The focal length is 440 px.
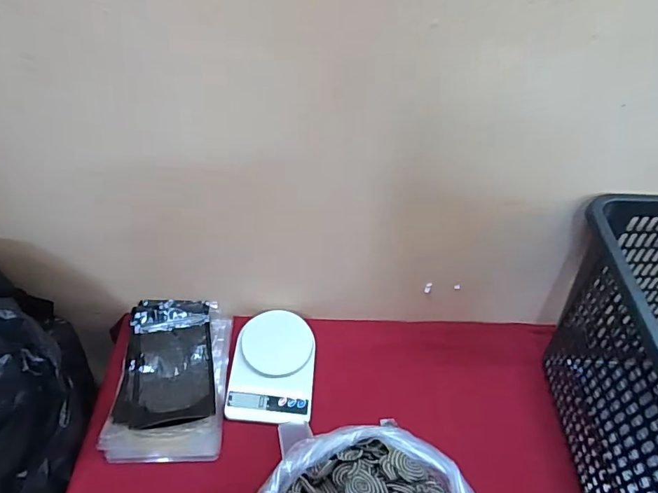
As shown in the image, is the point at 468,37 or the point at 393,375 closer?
the point at 468,37

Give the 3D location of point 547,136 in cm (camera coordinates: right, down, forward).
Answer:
(28.1, -14.2, 58.5)

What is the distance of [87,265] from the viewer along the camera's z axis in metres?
0.693

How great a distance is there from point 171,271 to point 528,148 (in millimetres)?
571

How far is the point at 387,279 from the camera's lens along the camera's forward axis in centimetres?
72.7

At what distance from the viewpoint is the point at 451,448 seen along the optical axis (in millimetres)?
728

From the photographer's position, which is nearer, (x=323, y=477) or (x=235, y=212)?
(x=323, y=477)

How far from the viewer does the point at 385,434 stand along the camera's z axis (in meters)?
0.547

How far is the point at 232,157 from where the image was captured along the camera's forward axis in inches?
26.01

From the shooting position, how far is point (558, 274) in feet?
2.273

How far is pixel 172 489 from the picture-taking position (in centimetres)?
60.1

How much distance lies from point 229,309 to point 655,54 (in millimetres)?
674

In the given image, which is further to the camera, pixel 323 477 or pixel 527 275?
pixel 527 275

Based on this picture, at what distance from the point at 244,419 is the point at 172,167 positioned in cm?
39.6

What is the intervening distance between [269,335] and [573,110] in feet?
1.757

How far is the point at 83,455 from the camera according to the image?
2.008 ft

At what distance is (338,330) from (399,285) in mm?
198

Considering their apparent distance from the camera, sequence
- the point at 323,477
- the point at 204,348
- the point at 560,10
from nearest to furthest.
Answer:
the point at 560,10 → the point at 323,477 → the point at 204,348

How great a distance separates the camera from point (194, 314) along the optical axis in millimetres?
732

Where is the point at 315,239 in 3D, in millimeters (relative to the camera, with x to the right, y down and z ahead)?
(-22, -10, 701)

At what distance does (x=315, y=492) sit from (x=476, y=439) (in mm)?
323

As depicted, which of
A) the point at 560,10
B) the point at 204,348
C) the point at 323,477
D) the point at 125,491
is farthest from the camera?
the point at 204,348

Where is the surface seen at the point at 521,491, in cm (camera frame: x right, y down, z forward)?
(27.4, 35.2, 64.7)
